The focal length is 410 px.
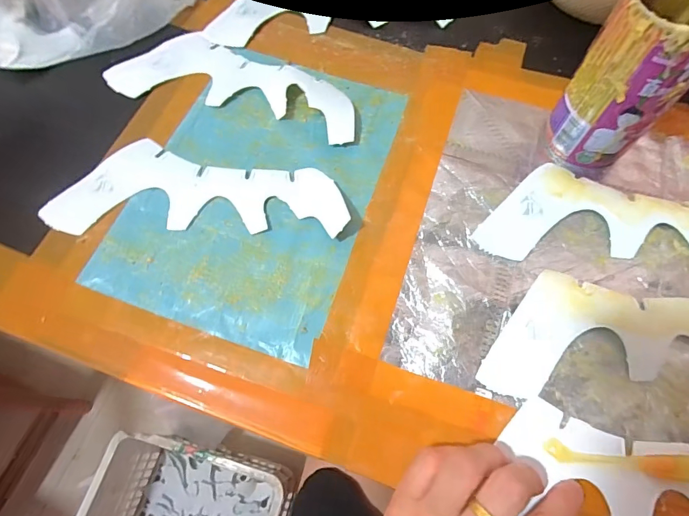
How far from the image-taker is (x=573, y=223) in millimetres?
303

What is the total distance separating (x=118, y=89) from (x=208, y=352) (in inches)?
9.37

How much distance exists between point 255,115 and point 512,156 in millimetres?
211

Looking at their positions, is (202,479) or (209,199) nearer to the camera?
(209,199)

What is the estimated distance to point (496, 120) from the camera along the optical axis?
0.343m

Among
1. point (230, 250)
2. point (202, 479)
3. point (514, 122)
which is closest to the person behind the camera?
point (230, 250)

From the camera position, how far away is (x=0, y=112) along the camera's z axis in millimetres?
332

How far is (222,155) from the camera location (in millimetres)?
322

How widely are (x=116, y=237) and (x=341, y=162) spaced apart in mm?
173

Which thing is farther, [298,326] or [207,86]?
[207,86]

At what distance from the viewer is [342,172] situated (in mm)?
316

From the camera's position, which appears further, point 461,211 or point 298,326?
point 461,211

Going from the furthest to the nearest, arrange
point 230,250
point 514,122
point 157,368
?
point 514,122 → point 230,250 → point 157,368

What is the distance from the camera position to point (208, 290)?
0.911 feet

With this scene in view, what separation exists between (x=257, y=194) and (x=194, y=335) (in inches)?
4.33

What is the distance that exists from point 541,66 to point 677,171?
5.58 inches

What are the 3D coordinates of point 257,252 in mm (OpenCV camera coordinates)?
(-62, -4, 292)

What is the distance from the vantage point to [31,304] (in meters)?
0.266

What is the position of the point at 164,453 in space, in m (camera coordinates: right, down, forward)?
(-0.389, 0.423, 0.890)

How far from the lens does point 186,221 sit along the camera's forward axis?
0.296 m

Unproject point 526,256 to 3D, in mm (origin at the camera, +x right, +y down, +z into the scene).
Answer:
(132, -1, 297)

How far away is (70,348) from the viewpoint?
255 millimetres

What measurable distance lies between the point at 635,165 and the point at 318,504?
0.454m
